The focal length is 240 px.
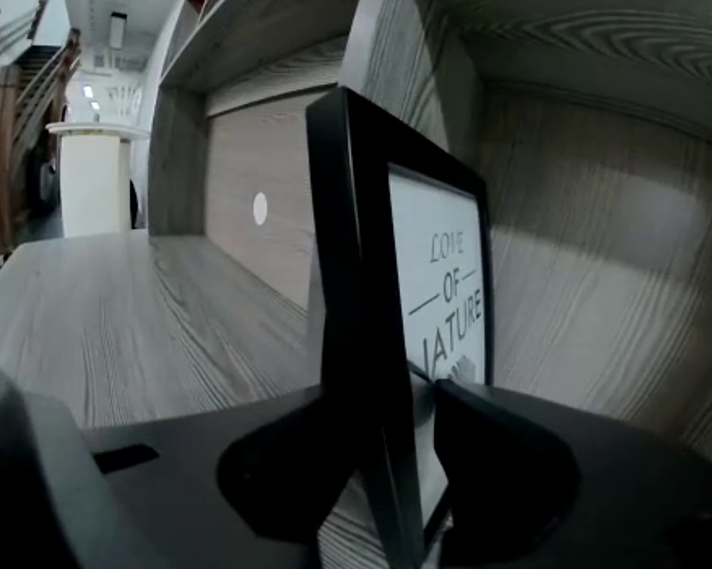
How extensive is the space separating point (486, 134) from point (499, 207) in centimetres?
5.8

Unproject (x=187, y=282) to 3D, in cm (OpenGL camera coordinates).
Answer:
(-26.0, 0.0, -34.9)

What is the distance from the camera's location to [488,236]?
0.16 meters

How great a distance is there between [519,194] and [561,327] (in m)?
0.10

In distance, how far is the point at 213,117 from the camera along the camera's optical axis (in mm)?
454

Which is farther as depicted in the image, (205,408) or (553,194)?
(205,408)

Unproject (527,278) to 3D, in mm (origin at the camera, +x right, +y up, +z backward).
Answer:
(125, 2, -153)

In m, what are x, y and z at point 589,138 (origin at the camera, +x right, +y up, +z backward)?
(0.151, 0.095, -0.101)

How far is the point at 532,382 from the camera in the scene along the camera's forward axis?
163 mm

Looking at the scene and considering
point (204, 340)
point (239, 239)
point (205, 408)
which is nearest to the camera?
point (205, 408)

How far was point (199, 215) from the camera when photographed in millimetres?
549

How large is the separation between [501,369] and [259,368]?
0.715 feet

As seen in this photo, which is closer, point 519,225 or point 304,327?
point 519,225

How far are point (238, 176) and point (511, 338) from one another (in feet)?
1.55

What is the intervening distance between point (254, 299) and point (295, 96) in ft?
0.91

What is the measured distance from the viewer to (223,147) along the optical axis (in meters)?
0.43

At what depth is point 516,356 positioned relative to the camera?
0.17 meters

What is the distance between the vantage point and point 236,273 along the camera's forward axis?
0.40 meters

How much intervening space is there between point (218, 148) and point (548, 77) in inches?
22.40

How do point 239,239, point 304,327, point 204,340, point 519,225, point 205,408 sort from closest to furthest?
point 519,225, point 205,408, point 204,340, point 304,327, point 239,239

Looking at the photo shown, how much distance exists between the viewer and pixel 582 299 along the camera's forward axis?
12.8cm

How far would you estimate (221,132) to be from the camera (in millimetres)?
432

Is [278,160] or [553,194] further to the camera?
[278,160]
